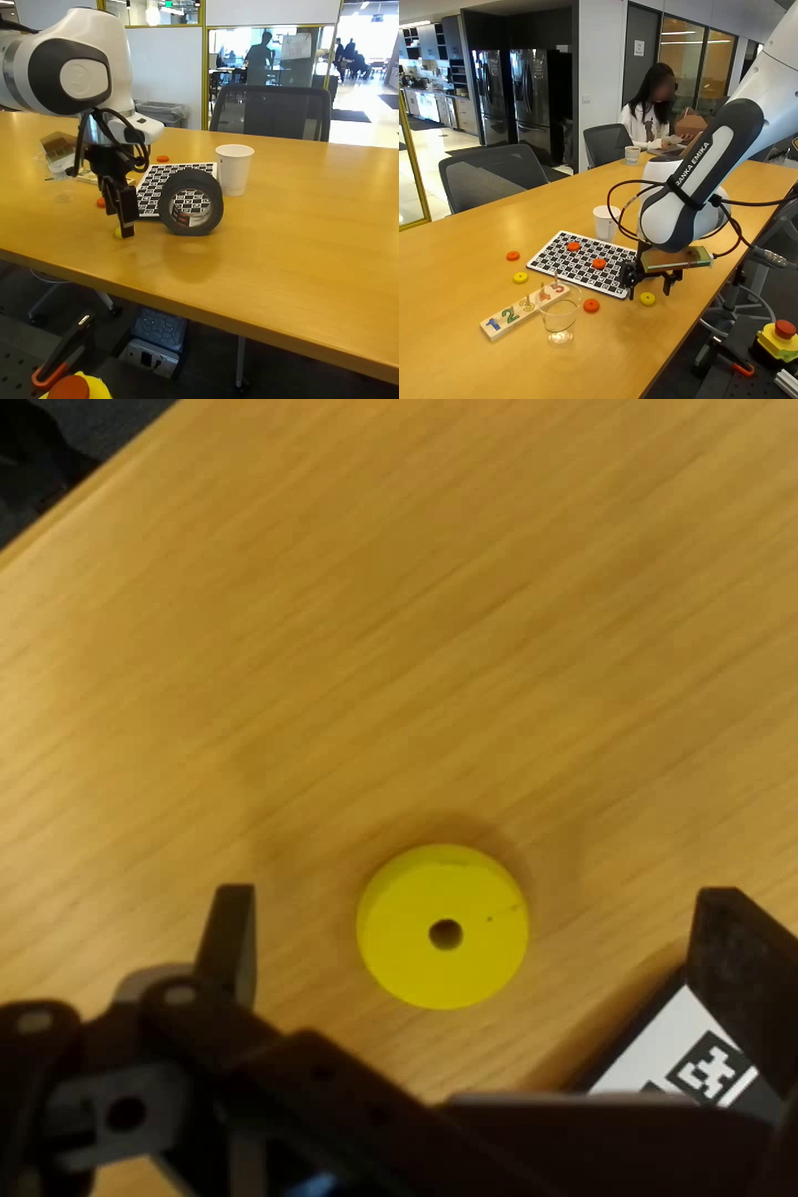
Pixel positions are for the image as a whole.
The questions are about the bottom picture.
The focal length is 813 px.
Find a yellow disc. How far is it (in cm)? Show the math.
Pixel: (408, 958)
Edges: (356, 927), (529, 927)
Apparent size = 529 - 356 = 173 px
Real size: about 3.7 cm
Distance = focal length * real size / apparent size = 813 * 3.7 / 173 = 17.4 cm
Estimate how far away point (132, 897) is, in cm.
17.8
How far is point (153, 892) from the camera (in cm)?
17.8
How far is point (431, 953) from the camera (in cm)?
17.4
